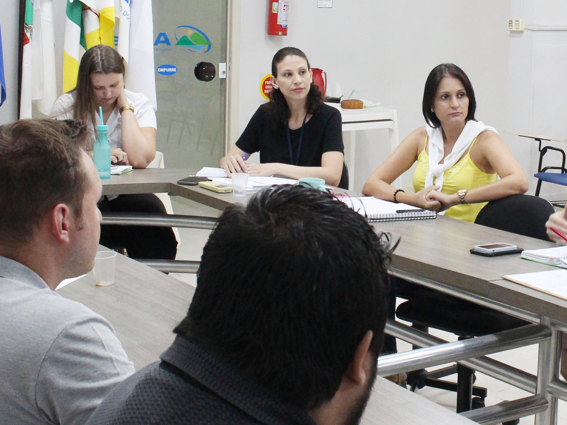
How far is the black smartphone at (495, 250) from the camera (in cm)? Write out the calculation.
Edges: (470, 251), (522, 248)
Physical span parallel to the image plane: about 14.8 cm
Span in the image = sqrt((522 - 470)^2 + (251 - 248)^2) = 52 px
Focal length: about 1030 px
Depth = focal length * physical span / span in the image = 1030 * 14.8 / 52 = 293.2 cm
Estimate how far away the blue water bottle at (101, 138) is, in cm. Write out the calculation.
Edges: (100, 107), (103, 179)
Physical span parallel to the image plane: about 27.2 cm
Span in the image = sqrt((103 - 100)^2 + (179 - 107)^2) = 72 px
Depth = focal length * physical span / span in the image = 1030 * 27.2 / 72 = 389.1 cm
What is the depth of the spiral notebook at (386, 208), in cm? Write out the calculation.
Edges: (338, 197), (434, 218)
Physical span parallel to the image plane: about 33.4 cm
Span in the image = sqrt((434 - 338)^2 + (218 - 197)^2) = 98 px
Depth = focal length * physical span / span in the image = 1030 * 33.4 / 98 = 351.0 cm
